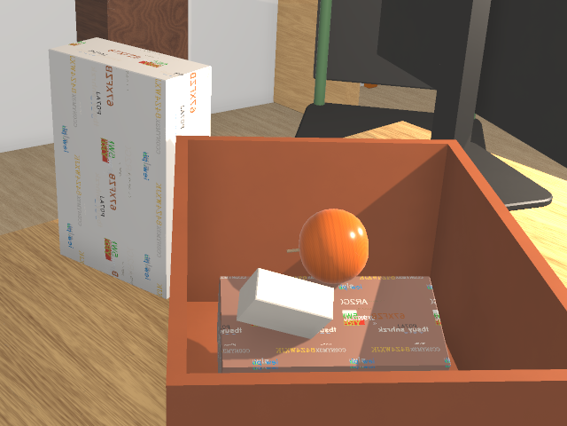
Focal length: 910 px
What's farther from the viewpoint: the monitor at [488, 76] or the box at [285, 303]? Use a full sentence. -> Of the monitor at [488, 76] and the box at [285, 303], the more distant from the viewpoint is the monitor.
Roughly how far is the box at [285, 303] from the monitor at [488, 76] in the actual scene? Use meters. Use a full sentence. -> Taking depth into account, the box at [285, 303] and the monitor at [488, 76] are 0.565 meters apart.
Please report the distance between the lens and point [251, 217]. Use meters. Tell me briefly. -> Along the camera's viewing axis, point [251, 217] is 0.856 meters out.
